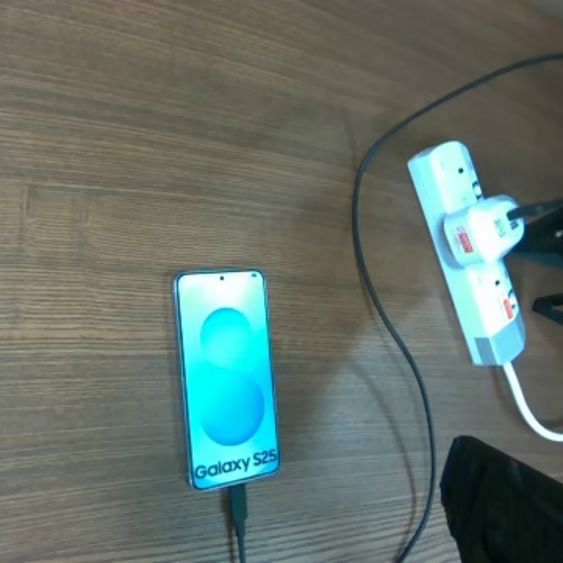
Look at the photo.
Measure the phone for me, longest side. About 145mm.
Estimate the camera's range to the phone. About 355mm.
